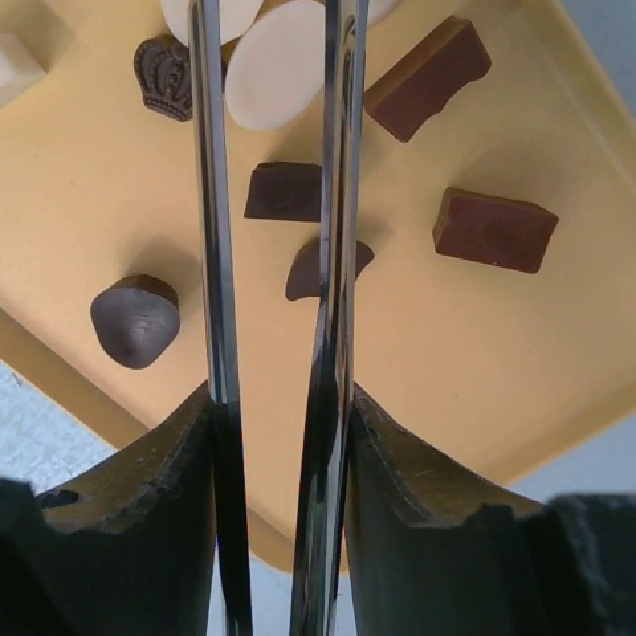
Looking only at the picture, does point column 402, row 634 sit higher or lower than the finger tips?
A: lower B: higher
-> A
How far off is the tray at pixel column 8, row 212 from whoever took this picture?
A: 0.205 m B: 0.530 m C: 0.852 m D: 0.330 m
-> A
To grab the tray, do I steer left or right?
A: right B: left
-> B
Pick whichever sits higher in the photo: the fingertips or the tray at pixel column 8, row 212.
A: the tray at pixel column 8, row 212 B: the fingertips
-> A
